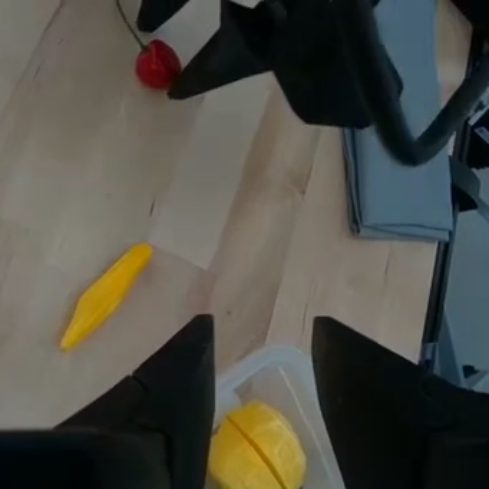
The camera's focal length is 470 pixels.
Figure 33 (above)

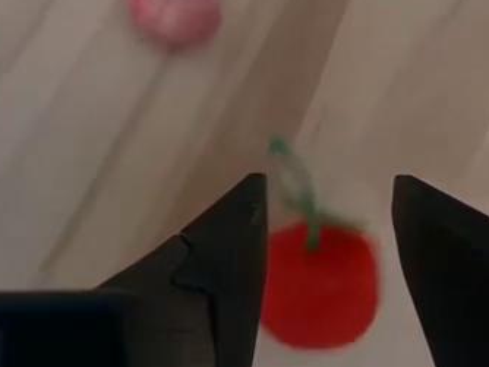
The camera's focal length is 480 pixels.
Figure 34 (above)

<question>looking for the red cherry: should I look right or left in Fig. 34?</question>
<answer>Right</answer>
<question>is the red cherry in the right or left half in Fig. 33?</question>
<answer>Left</answer>
